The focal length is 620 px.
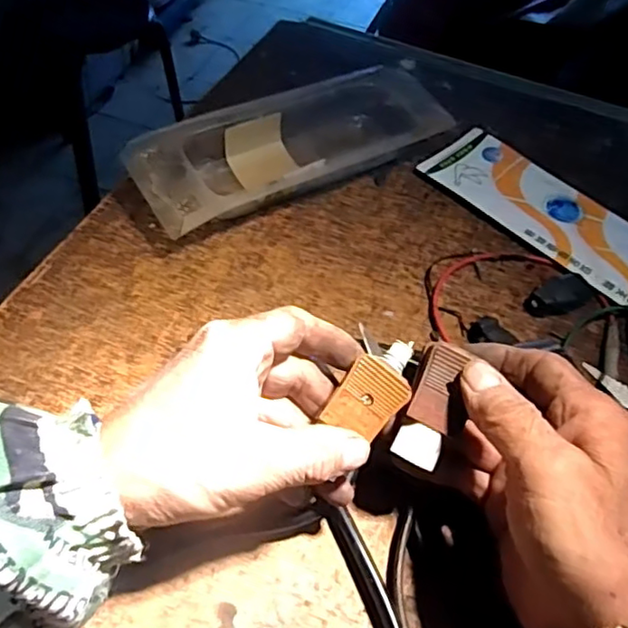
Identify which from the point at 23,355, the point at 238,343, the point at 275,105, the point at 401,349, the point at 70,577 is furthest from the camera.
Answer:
the point at 275,105

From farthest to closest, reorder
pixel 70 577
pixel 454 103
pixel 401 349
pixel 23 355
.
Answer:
pixel 454 103 → pixel 23 355 → pixel 401 349 → pixel 70 577

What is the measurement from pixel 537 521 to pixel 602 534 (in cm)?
2.2

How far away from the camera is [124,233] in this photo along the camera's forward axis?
423mm

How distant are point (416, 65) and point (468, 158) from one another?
14.5 centimetres

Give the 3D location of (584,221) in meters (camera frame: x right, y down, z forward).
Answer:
(0.207, -0.072, 0.482)

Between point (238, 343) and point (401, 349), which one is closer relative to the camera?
point (238, 343)

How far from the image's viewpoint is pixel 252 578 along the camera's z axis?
0.994ft

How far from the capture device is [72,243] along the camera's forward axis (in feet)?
1.35

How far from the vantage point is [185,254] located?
1.370 feet

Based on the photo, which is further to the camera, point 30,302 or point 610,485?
point 30,302

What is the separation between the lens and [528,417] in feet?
0.86

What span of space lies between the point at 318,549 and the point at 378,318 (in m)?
0.15

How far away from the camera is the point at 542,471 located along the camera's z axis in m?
0.24

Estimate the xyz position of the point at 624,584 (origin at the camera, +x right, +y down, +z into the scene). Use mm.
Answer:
(109, 95, 227)

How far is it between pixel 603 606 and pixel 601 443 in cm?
6.0

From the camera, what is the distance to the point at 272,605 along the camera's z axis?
297 millimetres

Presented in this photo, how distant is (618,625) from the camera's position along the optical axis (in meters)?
0.22

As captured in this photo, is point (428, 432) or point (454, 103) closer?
point (428, 432)

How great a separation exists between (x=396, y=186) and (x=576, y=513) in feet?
1.01

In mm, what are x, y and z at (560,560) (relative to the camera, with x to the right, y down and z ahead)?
(89, 89, 232)

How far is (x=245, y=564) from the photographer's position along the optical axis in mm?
307

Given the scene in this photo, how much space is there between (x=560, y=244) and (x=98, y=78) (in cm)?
185.2
